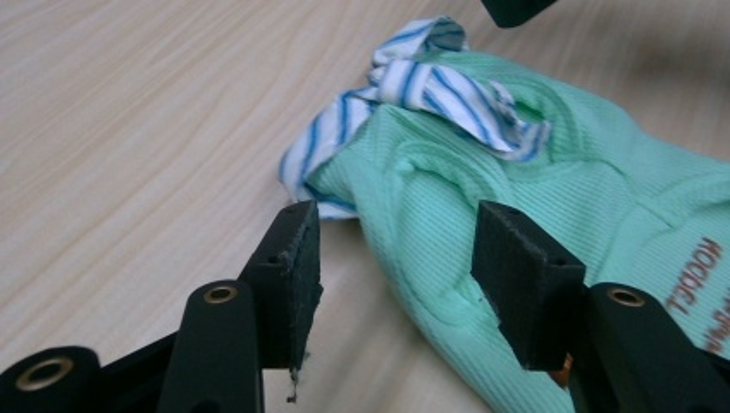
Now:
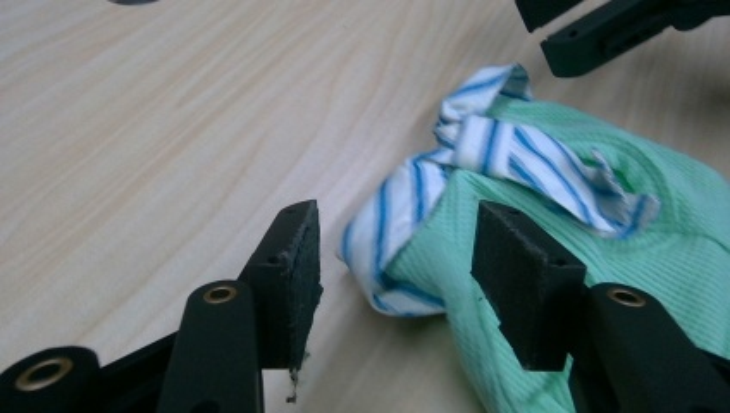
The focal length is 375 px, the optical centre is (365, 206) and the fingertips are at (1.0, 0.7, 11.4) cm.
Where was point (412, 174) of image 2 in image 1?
[339, 107]
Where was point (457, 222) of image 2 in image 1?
[376, 146]
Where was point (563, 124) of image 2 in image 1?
[487, 69]
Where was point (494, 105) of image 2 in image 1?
[423, 53]
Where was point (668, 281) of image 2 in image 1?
[568, 199]
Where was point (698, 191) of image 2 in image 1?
[602, 125]
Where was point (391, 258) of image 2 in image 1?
[313, 170]
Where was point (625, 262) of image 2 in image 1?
[532, 184]
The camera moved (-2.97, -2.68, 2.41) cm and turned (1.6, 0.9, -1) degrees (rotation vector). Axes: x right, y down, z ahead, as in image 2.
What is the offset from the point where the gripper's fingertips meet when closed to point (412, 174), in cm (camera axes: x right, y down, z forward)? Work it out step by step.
Match in image 1: (339, 107)
Lens distortion: small
Corrected for the turn = (339, 107) rotated by (-1.6, -0.9, 1) degrees = (335, 118)
Disparity in x = 335 − 412 = -77 px
Pixels from centre = 335 − 365 = -30 px
Depth = (focal length × move right − pixels from centre × move ahead) ÷ disparity = (375 × (-2.97) − (-30) × 2.41) ÷ (-77) = (-1113.75 − (-72.3)) ÷ (-77) = -1041.45 ÷ (-77) = 13.5 cm
Right of the camera = (x − centre x) × depth ÷ focal length = (412 − 365) × 13.5 ÷ 375 = 1.7 cm
Down from the camera = (y − centre y) × depth ÷ focal length = (174 − 206) × 13.5 ÷ 375 = -1.2 cm
From the fingertips = (right, down, depth) − fingertips = (1.7, -1.2, 13.5) − (1.0, 0.7, 11.4) = (0.7, -1.9, 2.1) cm
Between the fingers? no
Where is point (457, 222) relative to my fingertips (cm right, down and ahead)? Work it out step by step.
Match in image 1: (376, 146)
Lens distortion: small
Corrected for the turn = (376, 146) rotated by (-1.6, -0.9, 1) degrees = (371, 157)
Disparity in x = 371 − 457 = -86 px
Pixels from centre = 371 − 365 = 6 px
Depth = (focal length × move right − pixels from centre × move ahead) ÷ disparity = (375 × (-2.97) − 6 × 2.41) ÷ (-86) = (-1113.75 − 14.46) ÷ (-86) = -1128.21 ÷ (-86) = 13.1 cm
Right of the camera = (x − centre x) × depth ÷ focal length = (457 − 365) × 13.1 ÷ 375 = 3.2 cm
Down from the camera = (y − centre y) × depth ÷ focal length = (222 − 206) × 13.1 ÷ 375 = 0.6 cm
From the fingertips = (right, down, depth) − fingertips = (3.2, 0.6, 13.1) − (1.0, 0.7, 11.4) = (2.2, -0.1, 1.7) cm
Between the fingers? no
